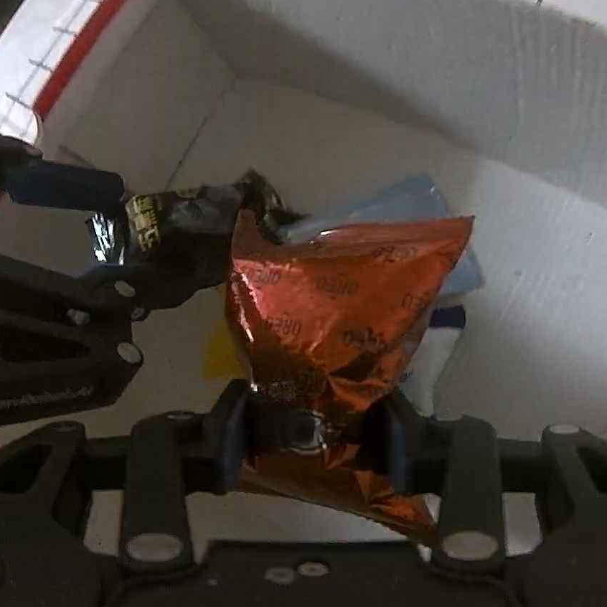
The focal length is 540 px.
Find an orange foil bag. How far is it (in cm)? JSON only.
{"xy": [327, 316], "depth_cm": 12.0}
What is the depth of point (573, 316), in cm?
21.0
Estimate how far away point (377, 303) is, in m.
0.120
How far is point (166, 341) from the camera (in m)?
0.284
